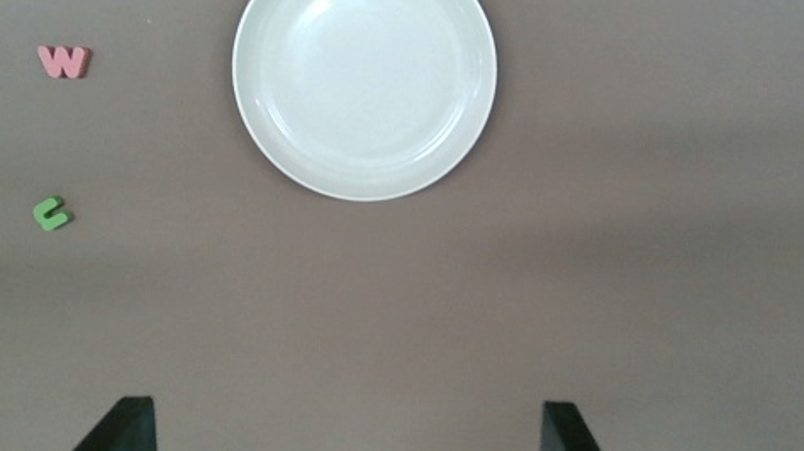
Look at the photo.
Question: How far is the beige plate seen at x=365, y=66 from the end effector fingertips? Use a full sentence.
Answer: The gap between the jaw tips and the beige plate seen at x=365, y=66 is about 37.9 cm.

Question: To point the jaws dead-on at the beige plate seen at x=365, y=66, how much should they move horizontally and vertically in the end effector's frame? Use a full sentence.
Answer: The in-plane displacement from the gripper axis to the beige plate seen at x=365, y=66 amounts to 1.1 cm left and 10.5 cm up.

